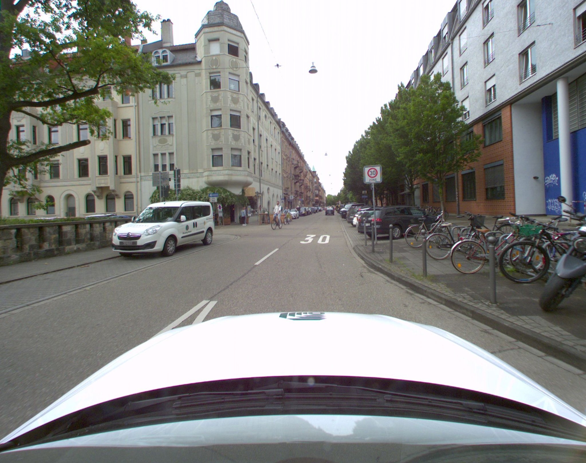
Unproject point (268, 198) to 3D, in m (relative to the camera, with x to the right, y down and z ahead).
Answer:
(-3.38, -4.53, 38.32)

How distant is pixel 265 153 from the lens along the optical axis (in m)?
37.3

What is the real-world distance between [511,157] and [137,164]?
31269mm

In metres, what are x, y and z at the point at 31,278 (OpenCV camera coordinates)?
(-6.12, 1.05, 6.77)

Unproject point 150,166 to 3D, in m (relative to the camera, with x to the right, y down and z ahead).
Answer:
(-14.15, -6.43, 27.59)

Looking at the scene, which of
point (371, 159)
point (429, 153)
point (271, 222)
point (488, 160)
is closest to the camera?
point (429, 153)

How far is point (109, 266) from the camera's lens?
26.1ft

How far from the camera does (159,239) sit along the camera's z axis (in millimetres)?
8812

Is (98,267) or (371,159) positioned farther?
(371,159)

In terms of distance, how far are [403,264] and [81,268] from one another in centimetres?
853

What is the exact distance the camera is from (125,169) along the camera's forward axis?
28845mm

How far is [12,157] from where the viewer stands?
12.2 metres

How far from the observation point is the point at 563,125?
1279 centimetres

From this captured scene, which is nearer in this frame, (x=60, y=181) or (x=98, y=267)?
(x=98, y=267)

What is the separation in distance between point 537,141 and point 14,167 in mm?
27115

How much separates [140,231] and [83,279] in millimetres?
2438

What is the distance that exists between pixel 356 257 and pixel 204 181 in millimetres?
21494

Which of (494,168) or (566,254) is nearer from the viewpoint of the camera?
(566,254)

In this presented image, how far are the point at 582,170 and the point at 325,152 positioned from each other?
28.8m

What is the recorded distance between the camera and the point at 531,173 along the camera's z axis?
16296 mm

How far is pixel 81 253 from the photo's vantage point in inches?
403

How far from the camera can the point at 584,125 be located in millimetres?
12573

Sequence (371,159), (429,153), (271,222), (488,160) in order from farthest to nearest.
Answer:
(371,159) > (271,222) > (488,160) > (429,153)
